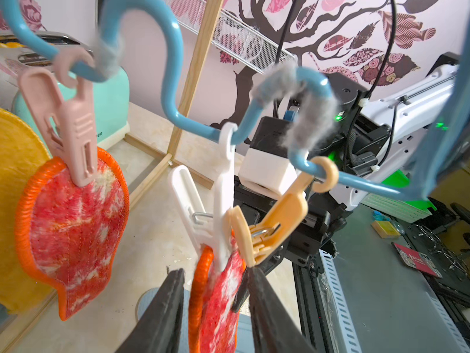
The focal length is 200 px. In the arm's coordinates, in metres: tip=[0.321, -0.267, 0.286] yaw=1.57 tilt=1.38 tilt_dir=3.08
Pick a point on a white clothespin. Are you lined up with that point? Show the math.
White clothespin: pixel (209, 232)
Where the gripper would land if it went straight down: (209, 285)
Error right in the image ≈ -0.007 m
Error up in the image ≈ 0.014 m
Image right, in the arm's axes = (cos(yaw), sin(yaw)) = (cos(1.57), sin(1.57)) = (0.001, 1.000)
Image up, in the arm's axes = (-sin(yaw), cos(yaw)) = (-1.000, 0.001)
Move = error right · image right + error up · image up = -0.007 · (0.001, 1.000) + 0.014 · (-1.000, 0.001) = (-0.014, -0.007) m
Target = tip + move = (0.321, -0.267) + (-0.014, -0.007) = (0.307, -0.274) m
Distance to move = √((-0.014)² + (-0.007)²) = 0.016 m
Lined up (within 0.02 m)? 0.016 < 0.02, so yes
